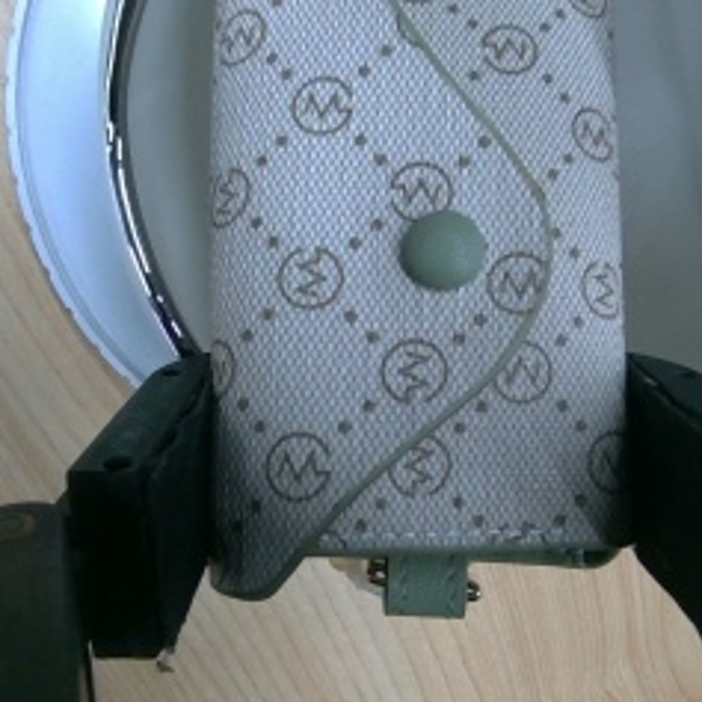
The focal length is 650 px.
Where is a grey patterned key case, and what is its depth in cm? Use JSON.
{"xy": [413, 279], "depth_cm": 8.3}
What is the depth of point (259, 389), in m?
0.083
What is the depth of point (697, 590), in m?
0.075
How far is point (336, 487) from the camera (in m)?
0.082
